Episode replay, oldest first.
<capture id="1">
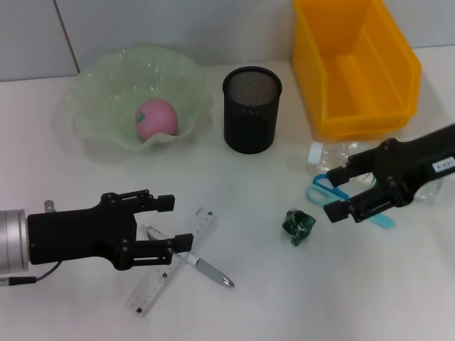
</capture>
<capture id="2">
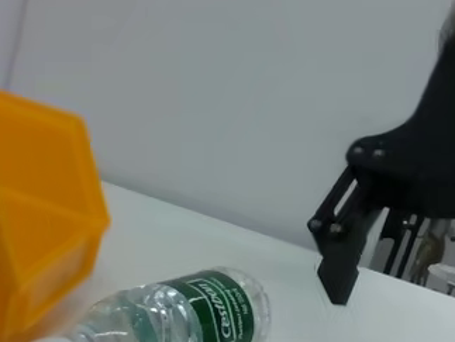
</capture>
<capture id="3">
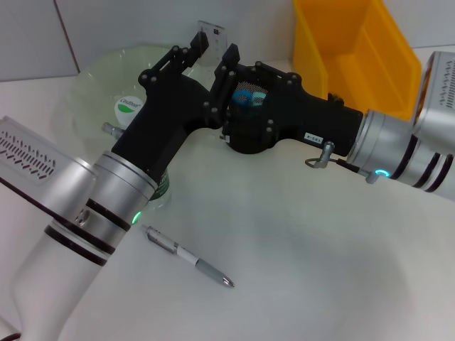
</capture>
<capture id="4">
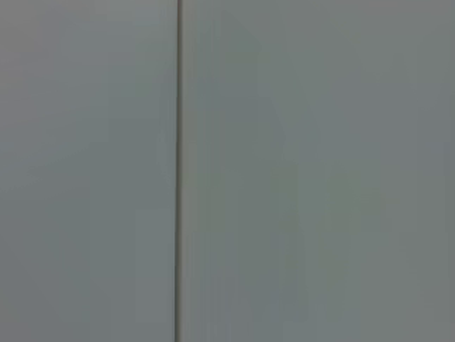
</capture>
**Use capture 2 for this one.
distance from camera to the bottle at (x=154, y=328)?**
448 mm

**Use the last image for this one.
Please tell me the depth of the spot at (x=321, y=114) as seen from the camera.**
669 mm

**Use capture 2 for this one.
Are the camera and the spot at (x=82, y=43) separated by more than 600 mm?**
yep

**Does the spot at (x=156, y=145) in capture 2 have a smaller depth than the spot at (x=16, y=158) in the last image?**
nope

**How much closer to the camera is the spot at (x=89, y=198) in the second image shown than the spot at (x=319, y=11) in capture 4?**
156 mm

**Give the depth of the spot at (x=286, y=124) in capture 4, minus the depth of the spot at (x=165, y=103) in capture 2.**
-215 mm

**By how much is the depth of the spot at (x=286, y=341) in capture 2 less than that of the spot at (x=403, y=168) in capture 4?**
131 mm

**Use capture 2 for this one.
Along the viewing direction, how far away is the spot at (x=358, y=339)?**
643 mm

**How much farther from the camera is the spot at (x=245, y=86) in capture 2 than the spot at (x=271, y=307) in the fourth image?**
255 mm

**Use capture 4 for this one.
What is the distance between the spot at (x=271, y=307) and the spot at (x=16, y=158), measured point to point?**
211 mm

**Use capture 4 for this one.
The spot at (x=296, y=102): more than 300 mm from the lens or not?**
yep

